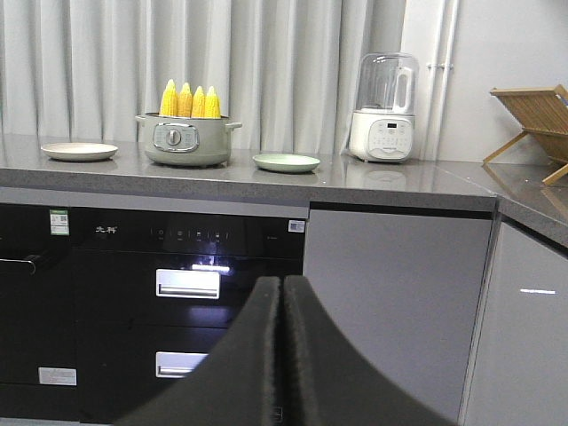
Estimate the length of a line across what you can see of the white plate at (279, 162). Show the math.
Real size ≈ 17.8 cm
Endpoints: (253, 160), (317, 165)
Size in pixels = sqrt((317 - 253)^2 + (165 - 160)^2) = 64 px
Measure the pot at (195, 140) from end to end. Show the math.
Real size ≈ 23.6 cm
Endpoints: (142, 137), (230, 142)
Size in pixels = sqrt((230 - 142)^2 + (142 - 137)^2) = 88 px
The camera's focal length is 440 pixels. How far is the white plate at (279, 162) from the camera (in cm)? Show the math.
Depth = focal length * real size / size in pixels = 440 * 17.8 / 64 = 122.4 cm
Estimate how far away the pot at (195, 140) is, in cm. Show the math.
Depth = focal length * real size / size in pixels = 440 * 23.6 / 88 = 118.0 cm
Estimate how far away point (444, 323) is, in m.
1.182
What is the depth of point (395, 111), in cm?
149.8
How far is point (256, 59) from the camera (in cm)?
160.6
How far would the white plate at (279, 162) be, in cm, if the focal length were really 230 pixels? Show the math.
Depth = focal length * real size / size in pixels = 230 * 17.8 / 64 = 64.0 cm
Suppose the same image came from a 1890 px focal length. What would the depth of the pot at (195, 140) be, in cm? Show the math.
Depth = focal length * real size / size in pixels = 1890 * 23.6 / 88 = 506.9 cm
